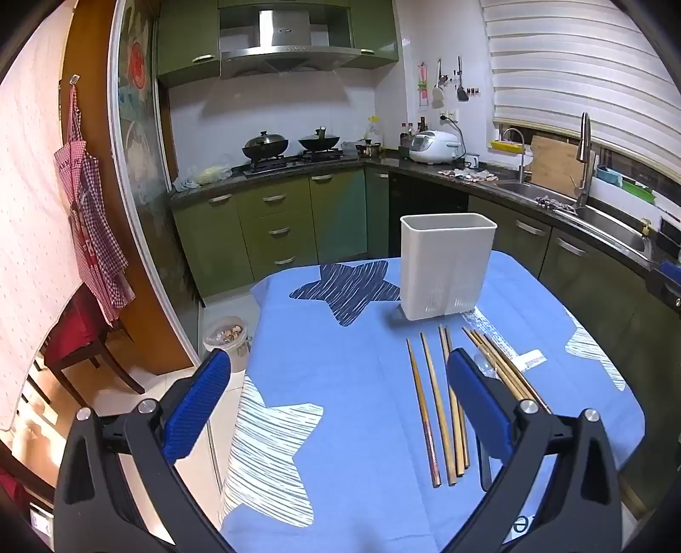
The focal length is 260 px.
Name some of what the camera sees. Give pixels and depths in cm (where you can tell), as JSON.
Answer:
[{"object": "red chair", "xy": [81, 336]}, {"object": "white rectangular utensil holder", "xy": [445, 264], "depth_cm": 35.4}, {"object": "bin", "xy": [226, 336], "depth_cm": 122.9}, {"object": "chopsticks", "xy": [438, 405], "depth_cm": 27.4}]

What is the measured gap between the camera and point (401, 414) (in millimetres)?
272

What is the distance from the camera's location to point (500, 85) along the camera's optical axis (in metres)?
1.04

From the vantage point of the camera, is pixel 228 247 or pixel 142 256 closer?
pixel 142 256

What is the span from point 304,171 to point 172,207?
0.84 meters

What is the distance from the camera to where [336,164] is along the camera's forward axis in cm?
158.2

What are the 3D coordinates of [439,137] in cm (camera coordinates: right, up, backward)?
(60.7, 85.3, -132.0)

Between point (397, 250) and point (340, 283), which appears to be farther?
point (397, 250)

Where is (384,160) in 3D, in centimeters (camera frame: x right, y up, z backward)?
(31.3, 80.6, -162.3)

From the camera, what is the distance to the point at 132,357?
1249 mm

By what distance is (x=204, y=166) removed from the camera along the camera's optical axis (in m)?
1.56

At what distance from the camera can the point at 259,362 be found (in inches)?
14.11

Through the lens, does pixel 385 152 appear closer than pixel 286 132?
No

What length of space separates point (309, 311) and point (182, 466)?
3.171 ft

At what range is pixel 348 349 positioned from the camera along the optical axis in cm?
37.1

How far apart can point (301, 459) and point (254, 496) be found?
6.9cm

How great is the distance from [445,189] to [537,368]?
3.200ft

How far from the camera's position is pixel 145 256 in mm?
835
